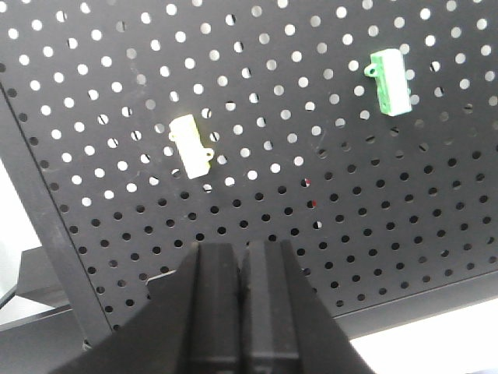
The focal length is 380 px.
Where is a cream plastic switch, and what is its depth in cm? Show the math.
Position in the image: (196, 156)
Opposite edges: (178, 118), (205, 174)
Span in the image = √((205 − 178)² + (174 − 118)²) = 62 px
Physical span ≈ 3.8 cm
Distance = focal length × physical span / span in the image = 380 × 3.8 / 62 = 23.3 cm
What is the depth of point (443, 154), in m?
0.251
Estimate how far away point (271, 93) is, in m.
0.238
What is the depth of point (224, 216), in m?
0.258
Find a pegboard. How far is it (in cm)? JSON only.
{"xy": [383, 202], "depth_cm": 26.6}
